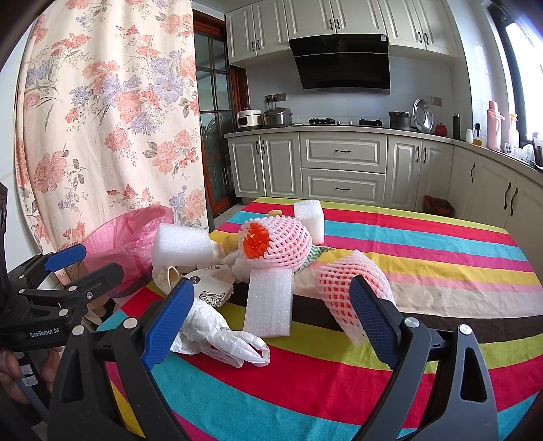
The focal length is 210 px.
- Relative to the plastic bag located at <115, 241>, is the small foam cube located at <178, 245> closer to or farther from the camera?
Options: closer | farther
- closer
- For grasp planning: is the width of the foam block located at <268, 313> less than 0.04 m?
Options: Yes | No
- No
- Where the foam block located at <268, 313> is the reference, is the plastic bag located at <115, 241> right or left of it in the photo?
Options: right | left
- left
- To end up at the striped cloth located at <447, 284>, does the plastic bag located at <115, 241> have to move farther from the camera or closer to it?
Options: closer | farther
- closer
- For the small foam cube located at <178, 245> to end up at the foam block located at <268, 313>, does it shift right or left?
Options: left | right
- right
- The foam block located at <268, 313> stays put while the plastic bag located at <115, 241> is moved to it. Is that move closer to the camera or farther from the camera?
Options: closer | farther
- closer
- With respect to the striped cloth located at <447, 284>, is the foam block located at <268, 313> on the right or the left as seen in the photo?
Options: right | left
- left
